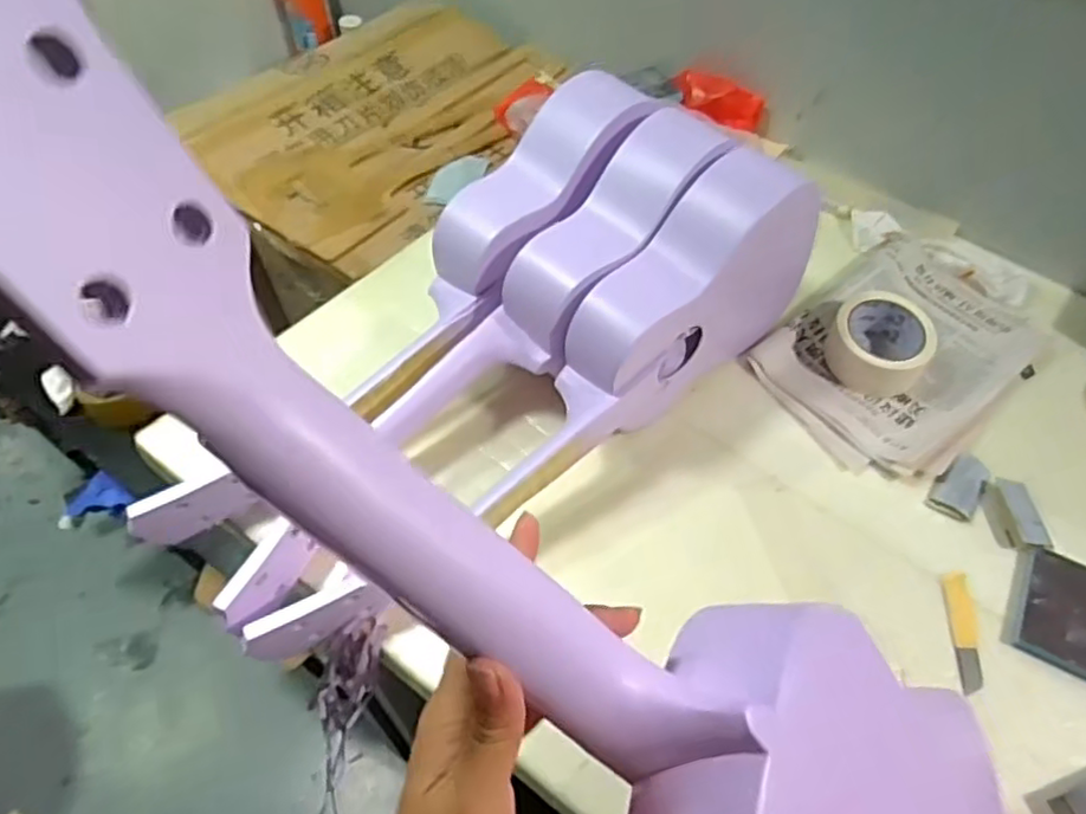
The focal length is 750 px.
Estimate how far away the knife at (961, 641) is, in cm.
61.4
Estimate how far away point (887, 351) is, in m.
0.73
